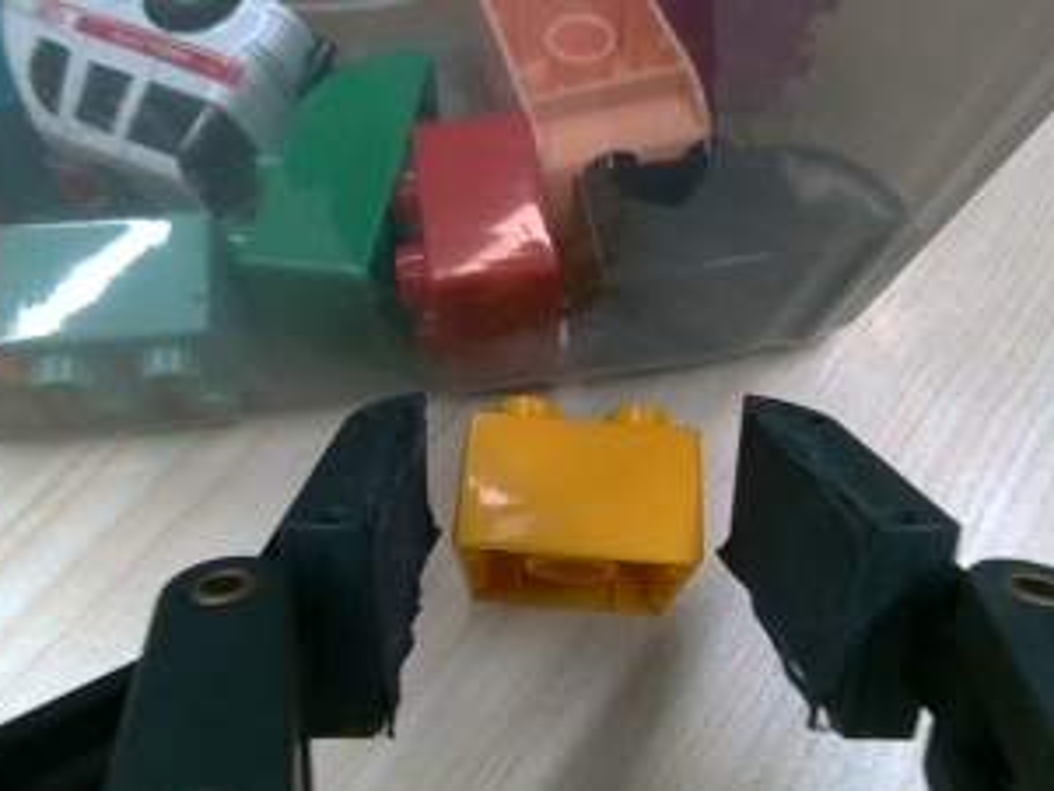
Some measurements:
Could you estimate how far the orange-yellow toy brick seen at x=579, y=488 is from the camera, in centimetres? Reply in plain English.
Measured from the camera, the orange-yellow toy brick seen at x=579, y=488 is 10.1cm away.

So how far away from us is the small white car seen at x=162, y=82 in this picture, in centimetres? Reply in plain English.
In camera coordinates, the small white car seen at x=162, y=82 has a depth of 6.7cm.

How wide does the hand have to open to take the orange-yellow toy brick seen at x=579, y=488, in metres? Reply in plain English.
Side to side, the width of the orange-yellow toy brick seen at x=579, y=488 is about 0.029m.

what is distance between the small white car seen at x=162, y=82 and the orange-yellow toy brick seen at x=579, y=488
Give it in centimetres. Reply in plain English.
Measured in 3D, the distance from the small white car seen at x=162, y=82 to the orange-yellow toy brick seen at x=579, y=488 is 6.5cm.

